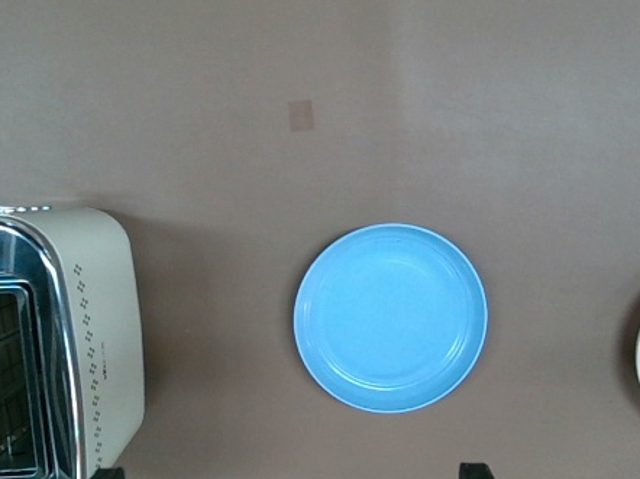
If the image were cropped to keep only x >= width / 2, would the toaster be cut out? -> yes
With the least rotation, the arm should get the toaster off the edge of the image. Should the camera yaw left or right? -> right
